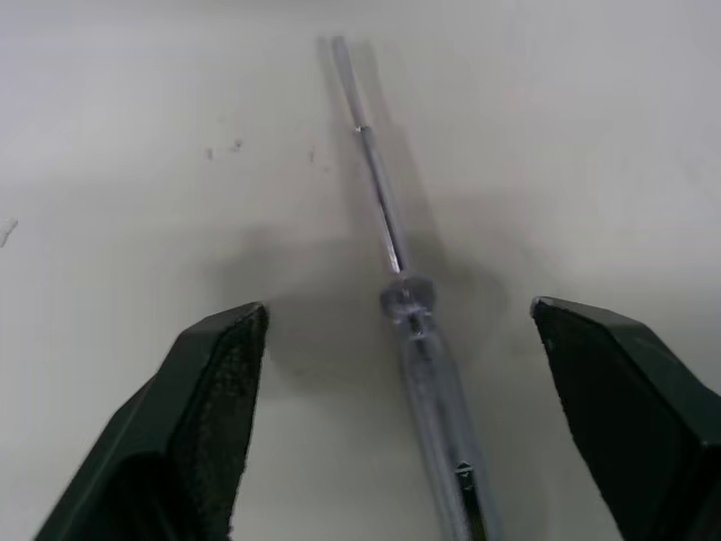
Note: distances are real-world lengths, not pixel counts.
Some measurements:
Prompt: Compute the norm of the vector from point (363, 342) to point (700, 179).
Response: about 99 millimeters

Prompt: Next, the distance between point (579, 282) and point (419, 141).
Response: about 54 millimeters

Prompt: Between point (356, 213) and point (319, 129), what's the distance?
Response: about 25 millimeters

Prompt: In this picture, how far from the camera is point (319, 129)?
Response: about 115 millimeters

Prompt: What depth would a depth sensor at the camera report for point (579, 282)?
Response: about 110 millimeters

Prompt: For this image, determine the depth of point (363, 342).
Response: about 105 millimeters

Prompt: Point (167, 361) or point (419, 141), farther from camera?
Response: point (419, 141)

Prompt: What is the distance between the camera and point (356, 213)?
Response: about 112 millimeters

